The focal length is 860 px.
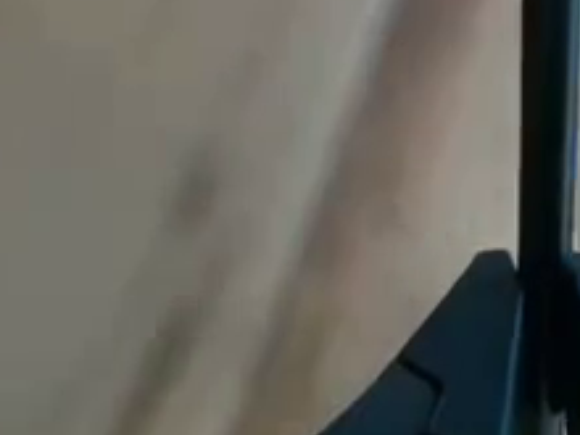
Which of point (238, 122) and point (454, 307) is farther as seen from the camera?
point (238, 122)

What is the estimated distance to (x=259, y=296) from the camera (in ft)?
0.404

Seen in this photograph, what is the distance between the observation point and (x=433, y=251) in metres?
0.137

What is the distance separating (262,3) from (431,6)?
34 mm

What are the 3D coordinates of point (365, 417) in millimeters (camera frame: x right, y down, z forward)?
(6, 15, 66)

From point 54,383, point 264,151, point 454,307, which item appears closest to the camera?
point 454,307

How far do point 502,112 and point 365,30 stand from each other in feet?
0.097

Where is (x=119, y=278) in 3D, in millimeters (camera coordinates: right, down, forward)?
(-21, 7, 117)

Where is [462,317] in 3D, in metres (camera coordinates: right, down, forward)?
(0.017, 0.010, 0.084)

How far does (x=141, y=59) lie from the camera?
12.7 centimetres

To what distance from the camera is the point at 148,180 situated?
122mm

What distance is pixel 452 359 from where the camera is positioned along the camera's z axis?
7.5 cm

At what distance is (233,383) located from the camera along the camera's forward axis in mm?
119

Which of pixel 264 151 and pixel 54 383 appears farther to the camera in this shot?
pixel 264 151

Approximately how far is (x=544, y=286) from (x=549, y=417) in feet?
0.047

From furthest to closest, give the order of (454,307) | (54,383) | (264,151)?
1. (264,151)
2. (54,383)
3. (454,307)

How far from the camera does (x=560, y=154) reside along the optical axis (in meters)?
0.092

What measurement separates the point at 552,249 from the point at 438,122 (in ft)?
0.179

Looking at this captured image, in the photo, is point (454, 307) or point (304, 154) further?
point (304, 154)

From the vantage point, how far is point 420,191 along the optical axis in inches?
5.49

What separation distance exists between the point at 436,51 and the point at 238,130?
1.66 inches

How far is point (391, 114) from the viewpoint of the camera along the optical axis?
14.2cm
